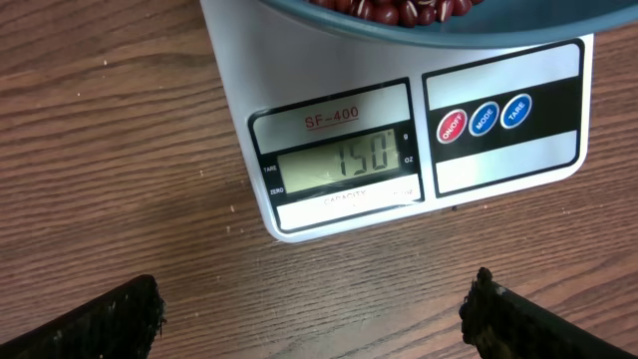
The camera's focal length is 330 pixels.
1. How far to the side of the end effector does the scale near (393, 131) lie? Answer in a sentence.
The off-center distance of the scale from the gripper centerline is 0.032 m to the right.
2. How far to the side of the end effector does the display lie? Answer in a sentence.
The off-center distance of the display from the gripper centerline is 0.019 m to the right.
3. camera to the scale distance pls
Answer in a sentence.
From the lens, the scale is about 0.139 m away.
4. What's the approach distance from the fingertips to the display? Answer in a sentence.
The forward distance from the fingertips along the tool axis to the display is 0.061 m.
